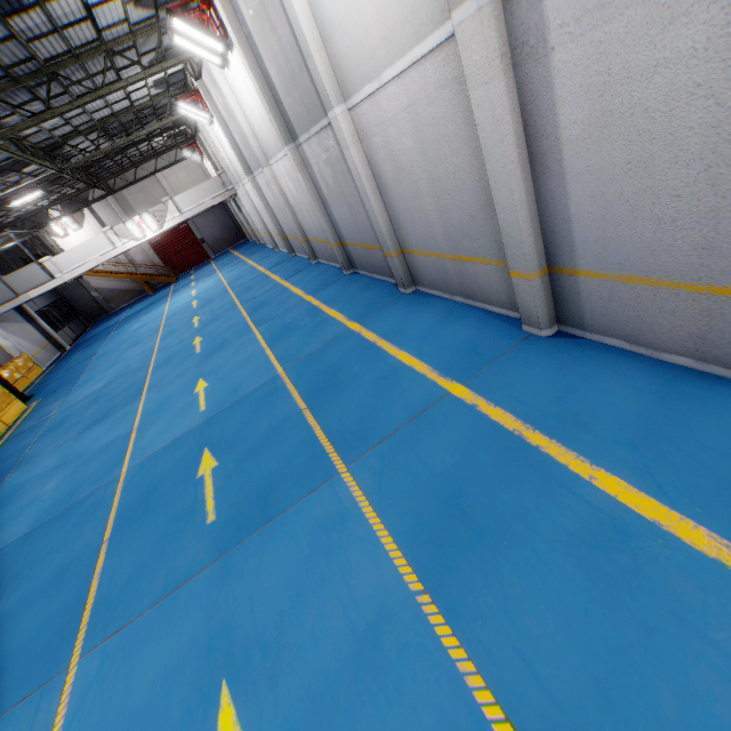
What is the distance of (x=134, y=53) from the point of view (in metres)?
13.5

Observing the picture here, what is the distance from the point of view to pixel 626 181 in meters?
3.59

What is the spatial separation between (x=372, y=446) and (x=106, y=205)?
3709cm

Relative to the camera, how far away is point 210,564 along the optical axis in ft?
15.6

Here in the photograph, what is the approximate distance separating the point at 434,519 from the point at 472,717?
159cm

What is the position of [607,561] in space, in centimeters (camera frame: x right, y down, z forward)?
(199, 162, 301)

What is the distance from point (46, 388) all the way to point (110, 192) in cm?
1929

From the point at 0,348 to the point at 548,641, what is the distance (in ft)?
113

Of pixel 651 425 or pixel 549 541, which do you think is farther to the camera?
pixel 651 425

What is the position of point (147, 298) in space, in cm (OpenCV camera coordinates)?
(-1851, -568, 3109)

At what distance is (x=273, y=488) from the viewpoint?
5418 mm

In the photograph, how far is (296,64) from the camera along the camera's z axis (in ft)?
25.7

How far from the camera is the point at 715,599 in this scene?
2.58 meters

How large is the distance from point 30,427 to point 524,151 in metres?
18.0

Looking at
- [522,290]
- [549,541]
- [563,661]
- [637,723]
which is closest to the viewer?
[637,723]

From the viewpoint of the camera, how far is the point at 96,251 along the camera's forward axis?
72.9 feet

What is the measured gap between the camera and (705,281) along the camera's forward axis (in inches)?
138

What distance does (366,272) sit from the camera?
1152 cm

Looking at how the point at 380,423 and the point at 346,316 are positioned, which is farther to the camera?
the point at 346,316

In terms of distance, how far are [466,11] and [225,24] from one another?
28.7ft

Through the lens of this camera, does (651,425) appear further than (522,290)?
No

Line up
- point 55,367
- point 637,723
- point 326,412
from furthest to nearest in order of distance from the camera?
1. point 55,367
2. point 326,412
3. point 637,723

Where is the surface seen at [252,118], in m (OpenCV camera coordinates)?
(-3.83, -8.41, 12.43)
